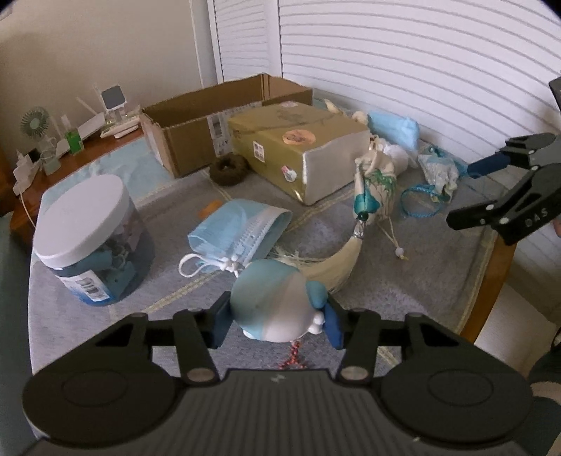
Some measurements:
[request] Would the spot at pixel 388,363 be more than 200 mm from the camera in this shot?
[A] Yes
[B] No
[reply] B
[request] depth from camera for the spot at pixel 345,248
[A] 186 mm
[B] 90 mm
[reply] A
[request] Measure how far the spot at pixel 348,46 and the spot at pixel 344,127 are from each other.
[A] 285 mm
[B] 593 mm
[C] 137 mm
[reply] A
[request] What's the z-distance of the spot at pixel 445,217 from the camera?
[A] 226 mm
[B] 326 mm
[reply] A
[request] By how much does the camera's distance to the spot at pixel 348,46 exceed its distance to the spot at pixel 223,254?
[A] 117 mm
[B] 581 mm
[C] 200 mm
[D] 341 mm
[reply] C
